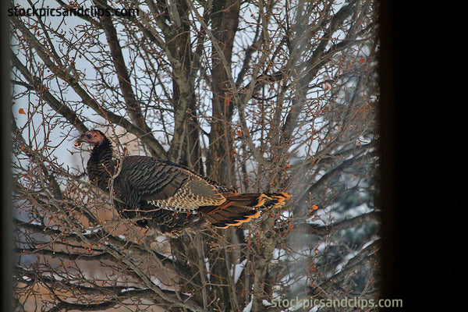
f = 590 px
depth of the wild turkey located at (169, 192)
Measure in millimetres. 2399 mm, roughly.
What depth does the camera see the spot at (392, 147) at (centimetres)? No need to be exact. Around 200 cm.
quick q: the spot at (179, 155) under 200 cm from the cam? Nope
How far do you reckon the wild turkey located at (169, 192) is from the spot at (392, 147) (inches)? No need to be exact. That's roughly 36 in.
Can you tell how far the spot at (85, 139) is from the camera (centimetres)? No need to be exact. The spot at (85, 139) sits about 250 cm away.
